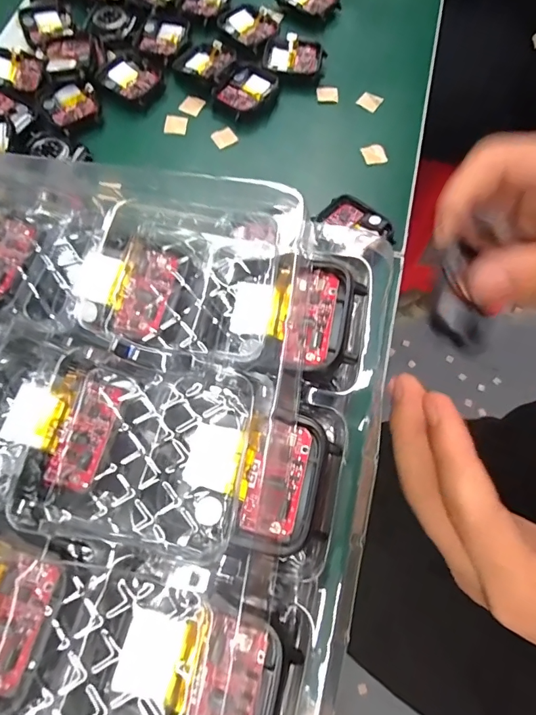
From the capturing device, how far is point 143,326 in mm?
136

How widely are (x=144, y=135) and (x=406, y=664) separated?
39.8 centimetres

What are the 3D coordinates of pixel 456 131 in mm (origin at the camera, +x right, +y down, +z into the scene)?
(276, -331, 613)

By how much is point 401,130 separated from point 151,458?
0.978 ft

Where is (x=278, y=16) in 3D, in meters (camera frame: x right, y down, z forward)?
(0.009, -0.266, 0.327)

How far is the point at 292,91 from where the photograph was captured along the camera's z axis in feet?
1.000

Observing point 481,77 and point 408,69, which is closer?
point 408,69

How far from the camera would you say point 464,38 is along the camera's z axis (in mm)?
505

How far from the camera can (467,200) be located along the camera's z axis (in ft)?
0.601

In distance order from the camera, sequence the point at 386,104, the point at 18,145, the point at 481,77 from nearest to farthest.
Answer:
the point at 18,145, the point at 386,104, the point at 481,77

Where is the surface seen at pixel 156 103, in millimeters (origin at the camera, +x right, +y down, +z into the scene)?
(-80, -183, 302)

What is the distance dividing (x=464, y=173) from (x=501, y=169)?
1.5 cm

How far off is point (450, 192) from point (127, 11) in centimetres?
30.9

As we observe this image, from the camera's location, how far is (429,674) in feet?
0.881

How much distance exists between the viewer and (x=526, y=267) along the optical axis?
180 millimetres

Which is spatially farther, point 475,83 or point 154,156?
point 475,83

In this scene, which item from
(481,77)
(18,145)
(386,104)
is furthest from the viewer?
(481,77)

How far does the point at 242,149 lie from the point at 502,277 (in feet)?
0.654

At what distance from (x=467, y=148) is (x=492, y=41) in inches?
5.70

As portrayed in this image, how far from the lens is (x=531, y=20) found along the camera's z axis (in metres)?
0.494

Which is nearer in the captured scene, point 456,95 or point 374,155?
point 374,155

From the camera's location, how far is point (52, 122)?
289 millimetres

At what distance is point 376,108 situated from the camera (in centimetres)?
30.4
